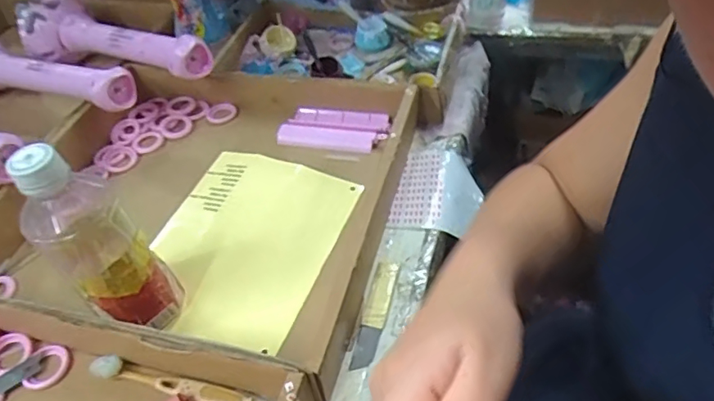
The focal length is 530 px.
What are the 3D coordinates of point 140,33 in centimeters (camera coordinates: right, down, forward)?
(-25.4, -19.6, 62.2)

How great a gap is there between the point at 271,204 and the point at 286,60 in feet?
0.829

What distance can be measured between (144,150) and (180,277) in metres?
0.197

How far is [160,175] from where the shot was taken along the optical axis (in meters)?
0.585

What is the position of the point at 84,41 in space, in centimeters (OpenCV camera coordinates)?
(-36.5, -21.4, 71.1)

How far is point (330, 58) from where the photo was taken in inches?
27.05

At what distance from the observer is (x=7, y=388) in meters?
0.428

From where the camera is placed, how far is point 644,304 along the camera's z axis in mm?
268

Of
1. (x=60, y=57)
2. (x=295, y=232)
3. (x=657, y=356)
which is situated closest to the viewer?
(x=657, y=356)

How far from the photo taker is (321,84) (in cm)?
61.3

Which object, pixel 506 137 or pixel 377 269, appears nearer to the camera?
pixel 377 269

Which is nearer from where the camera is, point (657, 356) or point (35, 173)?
point (657, 356)

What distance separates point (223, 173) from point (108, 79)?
162 millimetres

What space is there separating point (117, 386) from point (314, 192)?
0.819 feet

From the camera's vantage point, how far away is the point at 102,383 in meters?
0.418

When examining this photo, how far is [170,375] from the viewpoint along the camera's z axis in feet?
1.370

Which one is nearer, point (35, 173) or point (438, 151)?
point (35, 173)

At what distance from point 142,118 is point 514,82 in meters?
0.668

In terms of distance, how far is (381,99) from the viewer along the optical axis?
60.5cm

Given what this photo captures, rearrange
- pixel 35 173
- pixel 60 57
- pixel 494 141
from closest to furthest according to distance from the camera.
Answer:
pixel 35 173 < pixel 60 57 < pixel 494 141

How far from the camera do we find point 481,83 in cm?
67.6

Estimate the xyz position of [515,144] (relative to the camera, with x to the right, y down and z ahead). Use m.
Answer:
(0.294, -0.104, 0.983)

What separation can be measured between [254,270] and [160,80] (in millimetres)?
310
